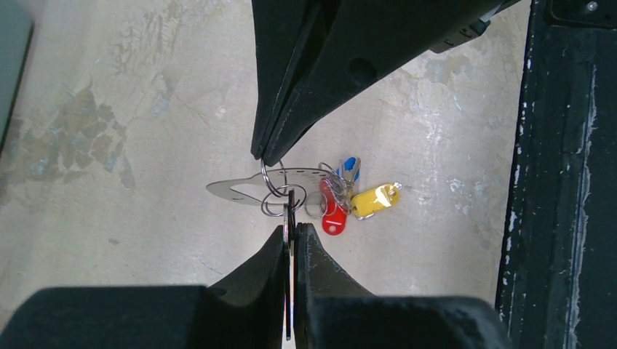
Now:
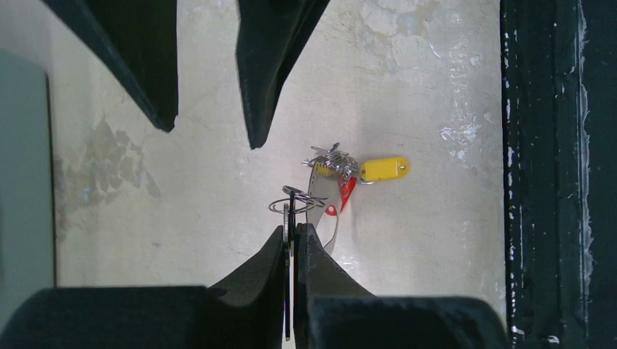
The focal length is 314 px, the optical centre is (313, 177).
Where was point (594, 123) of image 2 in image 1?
[593, 206]
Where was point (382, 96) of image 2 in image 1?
[399, 134]
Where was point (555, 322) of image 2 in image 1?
out of view
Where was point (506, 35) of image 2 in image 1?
[525, 104]
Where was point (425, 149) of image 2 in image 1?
[432, 196]
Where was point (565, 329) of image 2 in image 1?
out of view
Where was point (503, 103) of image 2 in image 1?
[512, 168]
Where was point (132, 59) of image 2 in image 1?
moved
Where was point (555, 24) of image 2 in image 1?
[569, 105]
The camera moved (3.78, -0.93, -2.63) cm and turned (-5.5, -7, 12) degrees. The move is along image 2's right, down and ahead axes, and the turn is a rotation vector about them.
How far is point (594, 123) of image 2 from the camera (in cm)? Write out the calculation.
Same point in image 1: (593, 206)
Lens distortion: small
With the camera's turn undone = (593, 206) rotated by (5.5, 7, -12) degrees = (669, 107)
Shift in x = 669 − 594 = 75 px
Pixels from centre = 669 − 313 = 356 px
Depth = (focal length × move right − pixels from centre × move ahead) ÷ shift = (314 × 3.78 − 356 × (-2.63)) ÷ 75 = (1186.92 − (-936.28)) ÷ 75 = 2123.2 ÷ 75 = 28.3 cm
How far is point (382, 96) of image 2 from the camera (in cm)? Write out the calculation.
Same point in image 1: (399, 134)
Lens distortion: small
With the camera's turn undone = (399, 134) rotated by (5.5, 7, -12) degrees = (429, 78)
Shift in x = 429 − 382 = 47 px
Pixels from centre = 429 − 313 = 116 px
Depth = (focal length × move right − pixels from centre × move ahead) ÷ shift = (314 × 3.78 − 116 × (-2.63)) ÷ 47 = (1186.92 − (-305.08)) ÷ 47 = 1492 ÷ 47 = 31.7 cm
